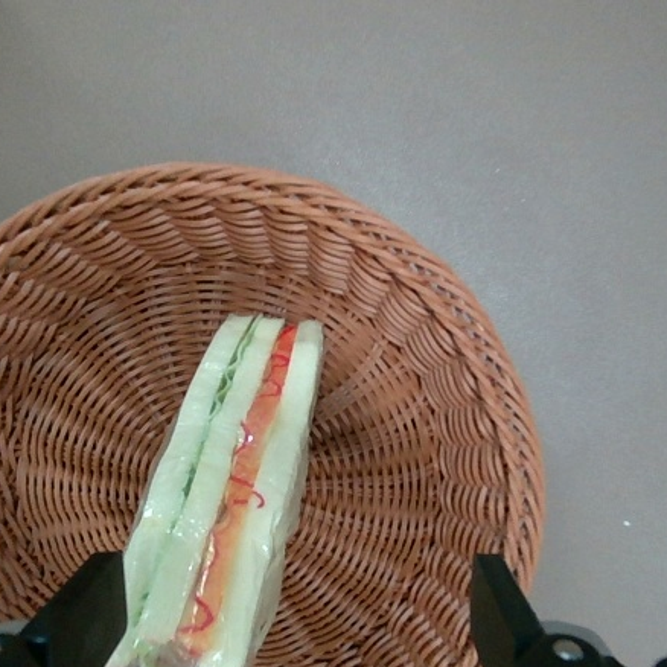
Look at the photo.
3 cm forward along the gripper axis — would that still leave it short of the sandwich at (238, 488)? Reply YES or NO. YES
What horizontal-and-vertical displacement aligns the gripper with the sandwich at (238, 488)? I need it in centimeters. left: 2.7 / up: 0.3
